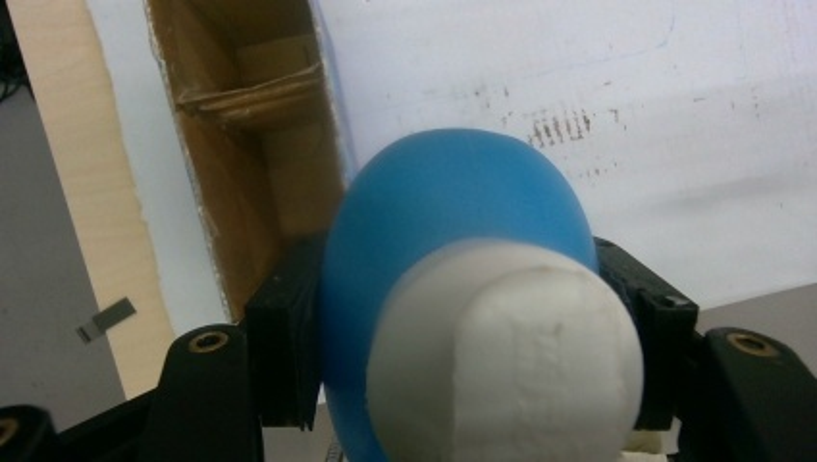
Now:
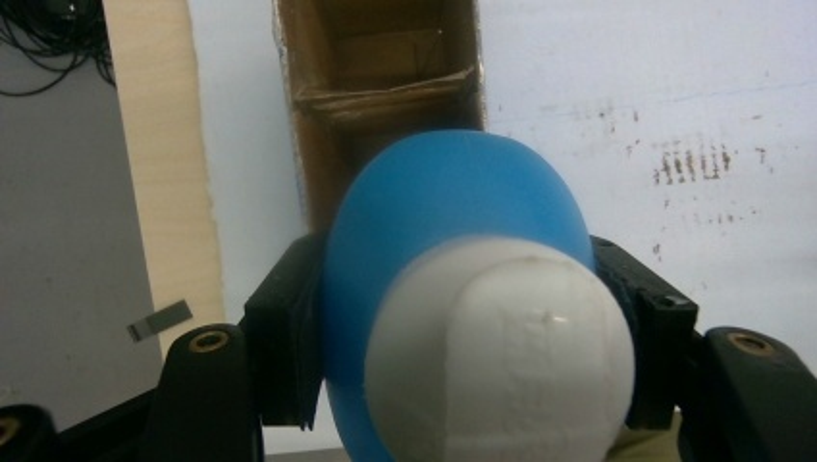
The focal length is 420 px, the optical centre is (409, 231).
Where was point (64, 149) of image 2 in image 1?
[5, 179]
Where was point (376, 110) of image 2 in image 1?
[261, 106]
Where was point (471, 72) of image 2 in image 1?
[318, 66]
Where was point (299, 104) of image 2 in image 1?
[183, 107]
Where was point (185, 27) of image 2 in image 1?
[97, 49]
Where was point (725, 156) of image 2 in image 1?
[585, 119]
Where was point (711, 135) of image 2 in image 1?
[572, 102]
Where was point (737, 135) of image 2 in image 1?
[593, 100]
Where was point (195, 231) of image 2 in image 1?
[129, 234]
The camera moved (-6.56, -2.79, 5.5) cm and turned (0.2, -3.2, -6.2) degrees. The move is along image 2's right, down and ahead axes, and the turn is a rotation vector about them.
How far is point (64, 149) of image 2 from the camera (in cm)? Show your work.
Match in image 1: (5, 179)
Lens distortion: small
Corrected for the turn = (5, 179) rotated by (-0.2, 3.2, 6.2) degrees = (55, 143)
Disparity in x = 55 - 64 = -9 px, too small to triangulate
Estimated depth ≈ 109.2 cm
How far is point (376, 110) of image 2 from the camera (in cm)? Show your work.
Match in image 1: (261, 106)
Lens distortion: small
Corrected for the turn = (261, 106) rotated by (-0.2, 3.2, 6.2) degrees = (301, 96)
Disparity in x = 301 - 376 = -75 px
Pixels from centre = 301 - 409 = -108 px
Depth = (focal length · move right - pixels from centre · move ahead) / disparity = (420 · (-6.56) - (-108) · 5.5) / (-75) = (-2755.2 - (-594)) / (-75) = -2161.2 / (-75) = 28.8 cm
